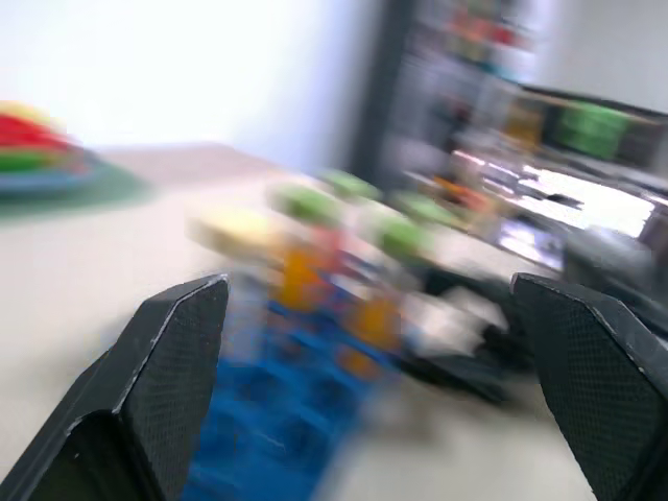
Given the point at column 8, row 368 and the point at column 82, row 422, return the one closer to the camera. point at column 82, row 422
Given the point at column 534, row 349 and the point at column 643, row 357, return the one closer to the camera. point at column 643, row 357
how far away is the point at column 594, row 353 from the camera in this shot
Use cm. 7.1
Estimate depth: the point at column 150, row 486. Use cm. 6.2
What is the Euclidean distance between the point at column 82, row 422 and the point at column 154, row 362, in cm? 1.2
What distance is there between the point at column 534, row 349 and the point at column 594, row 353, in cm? 2.2
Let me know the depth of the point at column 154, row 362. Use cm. 6.4
